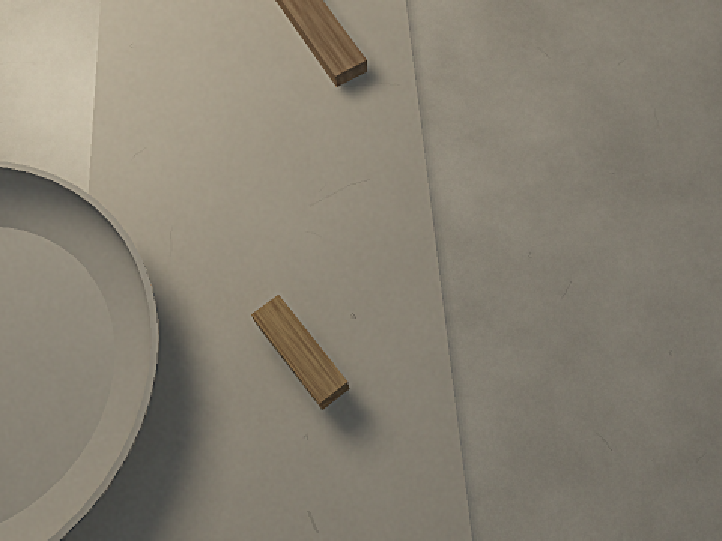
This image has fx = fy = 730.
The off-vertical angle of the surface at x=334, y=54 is 90 degrees.
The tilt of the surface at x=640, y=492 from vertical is 90 degrees.
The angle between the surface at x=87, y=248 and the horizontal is 27 degrees.
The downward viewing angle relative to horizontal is 69 degrees.
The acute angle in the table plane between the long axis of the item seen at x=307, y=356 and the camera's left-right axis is 52 degrees.
